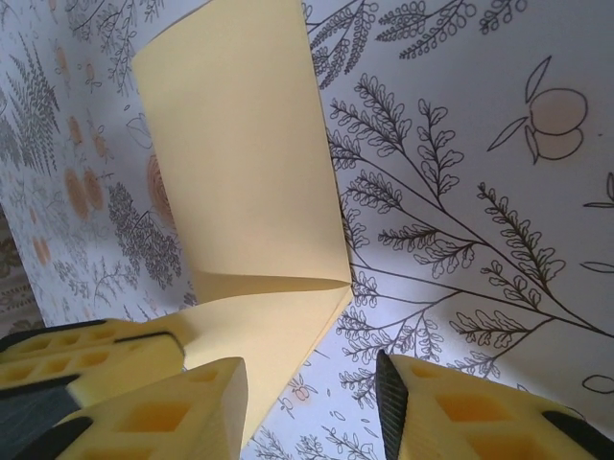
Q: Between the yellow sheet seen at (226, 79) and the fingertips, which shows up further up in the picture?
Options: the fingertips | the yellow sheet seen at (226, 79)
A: the yellow sheet seen at (226, 79)
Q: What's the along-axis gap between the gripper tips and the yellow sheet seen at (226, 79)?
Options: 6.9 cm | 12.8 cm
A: 6.9 cm
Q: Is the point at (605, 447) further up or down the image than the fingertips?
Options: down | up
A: down
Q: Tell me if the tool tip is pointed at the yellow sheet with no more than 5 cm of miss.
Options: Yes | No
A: No
